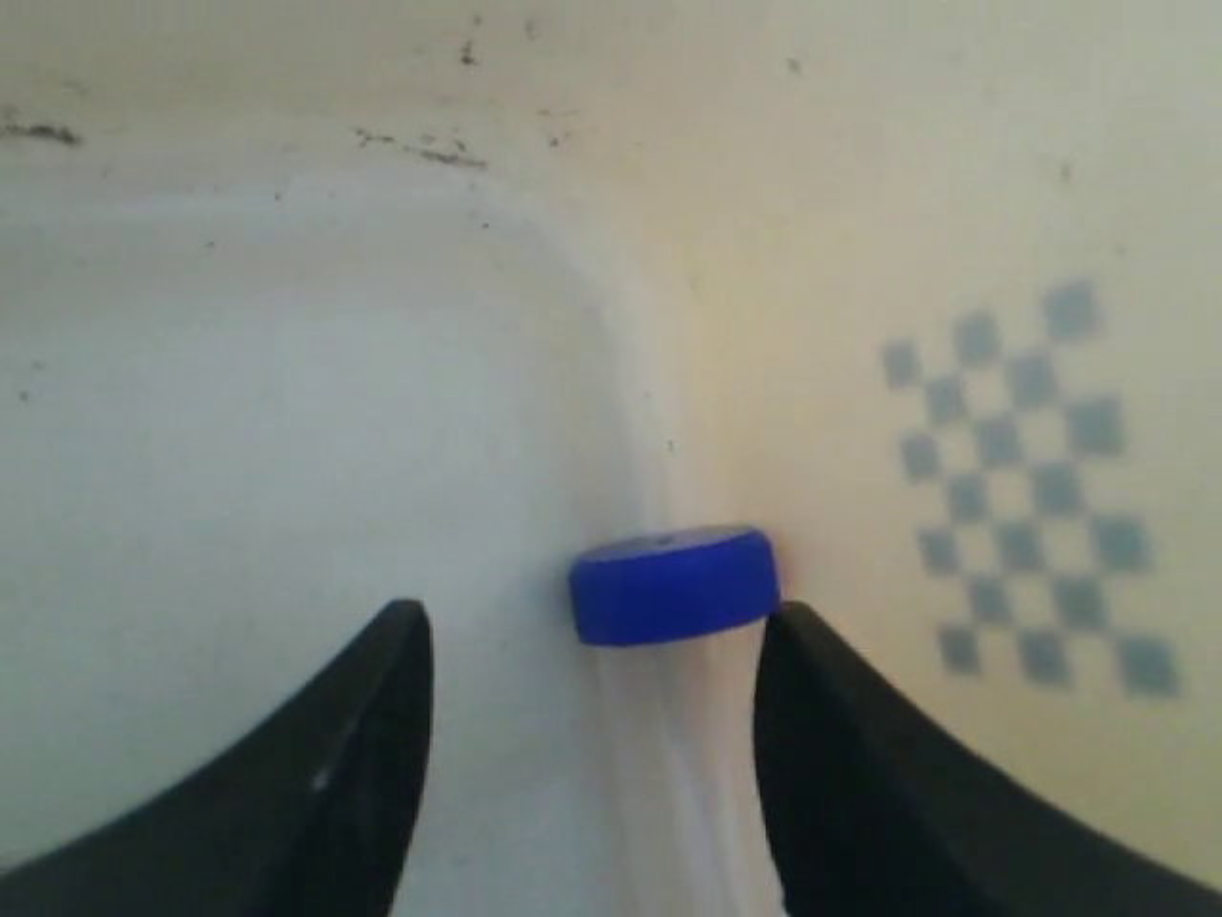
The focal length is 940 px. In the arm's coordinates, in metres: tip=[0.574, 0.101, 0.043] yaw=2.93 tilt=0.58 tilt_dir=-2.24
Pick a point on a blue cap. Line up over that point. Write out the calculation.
Blue cap: pixel (697, 581)
Spot straight below the gripper: (536, 644)
Gap right in the image ≈ 0.019 m
Gap up in the image ≈ 0.010 m
Image right, in the arm's axes = (cos(yaw), sin(yaw)) = (cos(2.93), sin(2.93)) = (-0.978, 0.210)
Image up, in the arm's axes = (-sin(yaw), cos(yaw)) = (-0.210, -0.978)
Move = gap right * image right + gap up * image up = 0.019 * (-0.978, 0.210) + 0.010 * (-0.210, -0.978) = (-0.021, -0.006) m
New position = tip + move = (0.574, 0.101) + (-0.021, -0.006) = (0.553, 0.095) m
Length of the move = sqrt((-0.021)^2 + (-0.006)^2) = 0.022 m
Lined up already (within 0.02 m)? 0.022 >= 0.02, so no
